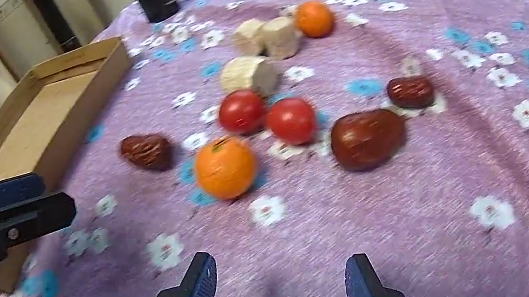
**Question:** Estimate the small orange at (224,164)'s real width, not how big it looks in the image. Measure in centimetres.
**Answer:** My estimate is 3.5 cm.

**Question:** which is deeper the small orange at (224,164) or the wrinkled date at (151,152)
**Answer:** The wrinkled date is farther.

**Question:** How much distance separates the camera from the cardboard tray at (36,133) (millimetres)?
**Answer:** 310 mm from the camera.

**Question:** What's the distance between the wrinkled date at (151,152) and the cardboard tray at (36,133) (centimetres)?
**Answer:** They're about 23.3 cm apart.

